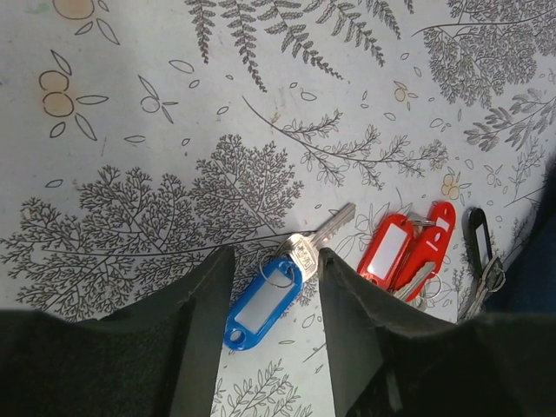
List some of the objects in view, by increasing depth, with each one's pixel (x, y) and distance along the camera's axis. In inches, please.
- key with blue tag: [277, 284]; 6.3 in
- key with red tag: [385, 254]; 7.3 in
- key with red tag: [432, 245]; 7.5 in
- key with black tag: [488, 273]; 8.7 in

